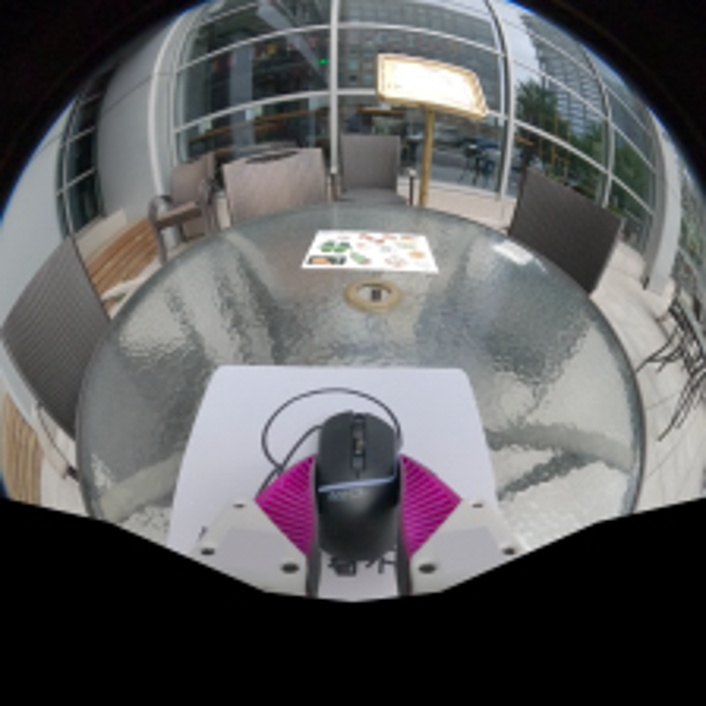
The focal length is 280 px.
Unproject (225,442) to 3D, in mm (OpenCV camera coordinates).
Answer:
(-113, 80, 215)

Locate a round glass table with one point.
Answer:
(190, 316)

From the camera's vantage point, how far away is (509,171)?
2093mm

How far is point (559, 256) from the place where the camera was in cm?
84.5

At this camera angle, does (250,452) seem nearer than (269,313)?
Yes

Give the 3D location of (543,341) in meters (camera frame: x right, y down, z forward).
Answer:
(0.254, -0.014, 0.304)

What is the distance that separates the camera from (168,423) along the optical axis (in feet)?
0.742

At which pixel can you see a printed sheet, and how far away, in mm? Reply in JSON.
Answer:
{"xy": [364, 247], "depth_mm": 468}

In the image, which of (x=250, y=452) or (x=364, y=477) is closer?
(x=364, y=477)

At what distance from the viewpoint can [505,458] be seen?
20.3 centimetres

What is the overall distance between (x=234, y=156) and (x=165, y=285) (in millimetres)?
2868

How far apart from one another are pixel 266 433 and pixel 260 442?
1.0 cm

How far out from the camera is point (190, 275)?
425 millimetres

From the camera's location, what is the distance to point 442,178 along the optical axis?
2375mm

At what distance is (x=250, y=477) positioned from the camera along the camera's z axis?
7.67 inches

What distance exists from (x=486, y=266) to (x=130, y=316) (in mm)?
634

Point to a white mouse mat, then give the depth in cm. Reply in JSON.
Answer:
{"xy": [253, 436], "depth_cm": 22.2}

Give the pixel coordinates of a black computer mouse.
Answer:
(354, 468)

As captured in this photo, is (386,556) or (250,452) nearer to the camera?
(386,556)

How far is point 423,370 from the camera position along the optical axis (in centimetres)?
27.3

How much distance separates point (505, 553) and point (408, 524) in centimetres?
4.0
